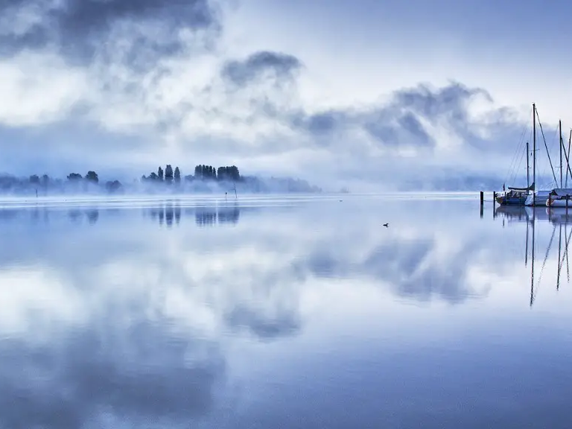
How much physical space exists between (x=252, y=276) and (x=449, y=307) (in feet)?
20.8

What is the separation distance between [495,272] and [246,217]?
36.3 m

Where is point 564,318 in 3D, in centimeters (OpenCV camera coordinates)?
(547, 204, 1135)

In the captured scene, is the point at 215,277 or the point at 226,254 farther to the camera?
the point at 226,254

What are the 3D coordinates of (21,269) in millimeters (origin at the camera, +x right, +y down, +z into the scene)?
(-8617, 1811, 18024)

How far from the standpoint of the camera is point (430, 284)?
15.3 metres

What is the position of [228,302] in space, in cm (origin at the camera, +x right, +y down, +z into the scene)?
(-134, 202, 1300)

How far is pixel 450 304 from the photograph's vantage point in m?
12.6

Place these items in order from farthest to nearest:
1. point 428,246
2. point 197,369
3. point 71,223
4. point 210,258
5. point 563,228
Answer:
point 71,223 > point 563,228 > point 428,246 > point 210,258 > point 197,369

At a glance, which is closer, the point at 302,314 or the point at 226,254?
the point at 302,314

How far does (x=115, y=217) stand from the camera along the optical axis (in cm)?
5326

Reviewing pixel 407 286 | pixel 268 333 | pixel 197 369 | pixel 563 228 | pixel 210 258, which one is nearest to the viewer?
pixel 197 369

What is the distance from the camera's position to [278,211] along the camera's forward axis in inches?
2597

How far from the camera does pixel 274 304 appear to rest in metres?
12.6

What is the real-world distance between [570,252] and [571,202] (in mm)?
52009

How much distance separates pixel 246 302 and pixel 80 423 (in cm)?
693

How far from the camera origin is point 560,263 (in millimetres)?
19387

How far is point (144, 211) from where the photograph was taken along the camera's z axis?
71917 mm

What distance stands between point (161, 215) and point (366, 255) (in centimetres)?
3986

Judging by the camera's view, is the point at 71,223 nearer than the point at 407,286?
No

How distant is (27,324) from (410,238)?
21913 mm

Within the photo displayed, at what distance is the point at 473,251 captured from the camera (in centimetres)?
2336

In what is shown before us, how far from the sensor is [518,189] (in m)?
77.1
